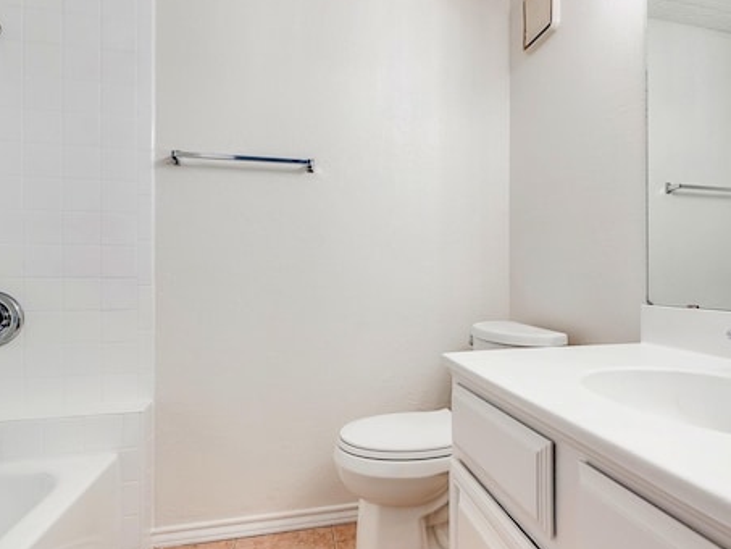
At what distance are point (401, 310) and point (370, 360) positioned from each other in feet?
0.76

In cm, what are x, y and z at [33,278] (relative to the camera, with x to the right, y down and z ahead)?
(-107, 2, 162)

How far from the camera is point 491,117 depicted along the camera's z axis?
1873mm

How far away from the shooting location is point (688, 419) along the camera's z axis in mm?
728

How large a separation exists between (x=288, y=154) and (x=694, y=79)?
51.4 inches

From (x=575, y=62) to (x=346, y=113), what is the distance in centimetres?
85

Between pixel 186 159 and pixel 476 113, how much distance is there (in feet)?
3.74

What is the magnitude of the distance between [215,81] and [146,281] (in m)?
0.75

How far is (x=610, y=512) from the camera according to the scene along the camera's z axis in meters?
0.46

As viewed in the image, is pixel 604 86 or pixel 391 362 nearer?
pixel 604 86

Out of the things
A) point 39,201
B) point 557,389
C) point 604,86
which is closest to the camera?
point 557,389

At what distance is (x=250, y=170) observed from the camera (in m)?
1.73

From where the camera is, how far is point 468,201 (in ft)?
6.09

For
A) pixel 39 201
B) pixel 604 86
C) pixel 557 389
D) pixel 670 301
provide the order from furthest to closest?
1. pixel 39 201
2. pixel 604 86
3. pixel 670 301
4. pixel 557 389

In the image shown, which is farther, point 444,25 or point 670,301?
point 444,25

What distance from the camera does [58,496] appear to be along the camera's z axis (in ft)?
4.18

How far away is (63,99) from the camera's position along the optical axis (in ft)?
5.38

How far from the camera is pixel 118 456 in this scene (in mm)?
1548

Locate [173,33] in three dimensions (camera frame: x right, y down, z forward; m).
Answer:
(-0.66, -0.85, 1.70)

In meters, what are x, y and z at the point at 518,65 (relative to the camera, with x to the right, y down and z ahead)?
(0.63, -0.85, 1.78)

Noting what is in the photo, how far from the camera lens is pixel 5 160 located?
161 centimetres

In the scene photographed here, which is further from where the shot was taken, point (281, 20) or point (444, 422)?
point (281, 20)

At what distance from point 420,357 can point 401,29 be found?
132 cm
